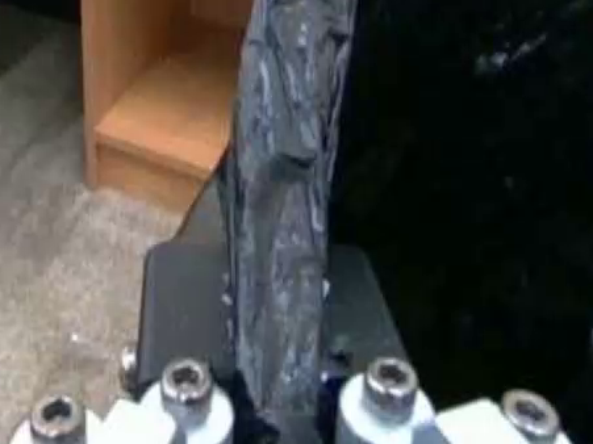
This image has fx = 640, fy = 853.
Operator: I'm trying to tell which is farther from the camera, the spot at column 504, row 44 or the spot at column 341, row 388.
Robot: the spot at column 504, row 44
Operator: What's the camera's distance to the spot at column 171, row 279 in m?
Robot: 0.117 meters
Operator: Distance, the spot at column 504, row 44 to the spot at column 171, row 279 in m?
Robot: 0.112 meters
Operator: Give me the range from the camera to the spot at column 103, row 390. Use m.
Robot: 0.592 meters
